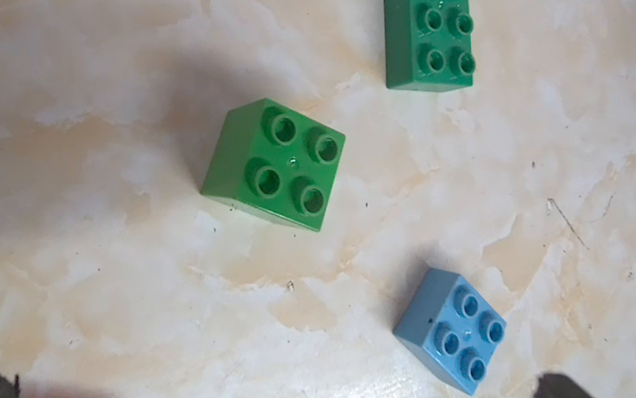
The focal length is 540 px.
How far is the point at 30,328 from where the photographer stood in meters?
0.169

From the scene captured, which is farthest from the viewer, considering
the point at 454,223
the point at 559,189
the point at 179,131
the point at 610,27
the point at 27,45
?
the point at 610,27

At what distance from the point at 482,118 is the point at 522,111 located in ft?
0.087

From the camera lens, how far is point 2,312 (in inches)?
6.51

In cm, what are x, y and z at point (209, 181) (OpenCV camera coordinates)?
(-3.9, -0.7, 19.1)

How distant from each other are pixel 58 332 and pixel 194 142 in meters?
0.073

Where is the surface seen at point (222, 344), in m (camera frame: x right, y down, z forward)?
(-0.035, 0.048, 0.201)

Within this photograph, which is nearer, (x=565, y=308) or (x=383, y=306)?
(x=383, y=306)

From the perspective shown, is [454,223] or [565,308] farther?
[565,308]

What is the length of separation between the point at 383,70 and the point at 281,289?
0.097m

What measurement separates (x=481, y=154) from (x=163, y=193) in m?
0.149

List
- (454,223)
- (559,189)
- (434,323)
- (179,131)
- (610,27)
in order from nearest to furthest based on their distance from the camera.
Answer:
(179,131), (434,323), (454,223), (559,189), (610,27)

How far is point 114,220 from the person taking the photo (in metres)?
0.181

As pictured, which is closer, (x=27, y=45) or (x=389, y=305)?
(x=27, y=45)

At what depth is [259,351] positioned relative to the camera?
20.8cm

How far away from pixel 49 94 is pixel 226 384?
0.374 feet

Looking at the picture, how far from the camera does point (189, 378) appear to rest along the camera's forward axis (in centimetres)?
19.5

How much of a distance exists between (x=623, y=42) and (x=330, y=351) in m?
0.232

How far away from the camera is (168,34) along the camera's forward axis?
7.36 inches

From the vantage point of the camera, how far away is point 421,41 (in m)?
0.219

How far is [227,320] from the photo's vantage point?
201 mm

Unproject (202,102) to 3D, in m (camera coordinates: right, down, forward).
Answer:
(-0.044, -0.034, 0.194)

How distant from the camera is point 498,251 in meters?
0.264
